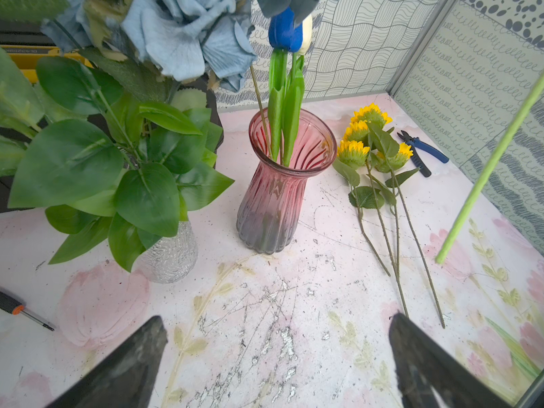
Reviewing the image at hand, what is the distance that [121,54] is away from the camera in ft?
0.50

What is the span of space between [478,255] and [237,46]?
611 mm

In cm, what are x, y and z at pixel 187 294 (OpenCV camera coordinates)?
(-12.6, 12.6, 34.8)

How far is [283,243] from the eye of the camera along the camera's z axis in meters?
0.38

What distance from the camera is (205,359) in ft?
1.03

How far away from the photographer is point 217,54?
176 millimetres

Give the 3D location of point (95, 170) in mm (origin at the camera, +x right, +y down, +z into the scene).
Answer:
(-110, -20, 145)

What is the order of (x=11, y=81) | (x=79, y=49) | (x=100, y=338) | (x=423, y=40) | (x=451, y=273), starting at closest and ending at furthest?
(x=11, y=81), (x=79, y=49), (x=100, y=338), (x=451, y=273), (x=423, y=40)

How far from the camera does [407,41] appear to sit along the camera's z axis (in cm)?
68.2

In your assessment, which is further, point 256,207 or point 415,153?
point 415,153

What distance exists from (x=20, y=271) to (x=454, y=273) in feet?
2.38

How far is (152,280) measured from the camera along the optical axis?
342mm

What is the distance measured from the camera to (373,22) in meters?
0.58

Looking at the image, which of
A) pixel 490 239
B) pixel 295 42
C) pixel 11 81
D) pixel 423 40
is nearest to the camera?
pixel 11 81

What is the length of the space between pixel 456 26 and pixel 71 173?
912 millimetres

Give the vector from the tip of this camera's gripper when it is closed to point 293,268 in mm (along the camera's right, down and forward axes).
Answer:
(34, 55, 303)

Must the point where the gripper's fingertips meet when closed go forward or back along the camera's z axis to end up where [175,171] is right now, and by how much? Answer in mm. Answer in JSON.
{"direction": "forward", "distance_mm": 98}

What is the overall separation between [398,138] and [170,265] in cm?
65.7

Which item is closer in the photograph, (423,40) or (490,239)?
(490,239)

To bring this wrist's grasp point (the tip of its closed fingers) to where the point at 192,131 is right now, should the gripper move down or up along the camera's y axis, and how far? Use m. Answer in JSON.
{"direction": "up", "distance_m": 0.102}

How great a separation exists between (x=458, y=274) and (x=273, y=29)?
0.53m

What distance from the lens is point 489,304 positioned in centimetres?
43.3

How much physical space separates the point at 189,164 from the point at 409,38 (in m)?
0.81

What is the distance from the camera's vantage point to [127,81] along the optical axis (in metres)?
0.16

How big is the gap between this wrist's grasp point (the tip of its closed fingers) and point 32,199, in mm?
151

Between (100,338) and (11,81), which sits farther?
(100,338)

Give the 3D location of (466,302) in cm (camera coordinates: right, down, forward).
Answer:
(36.7, 17.3, 42.6)
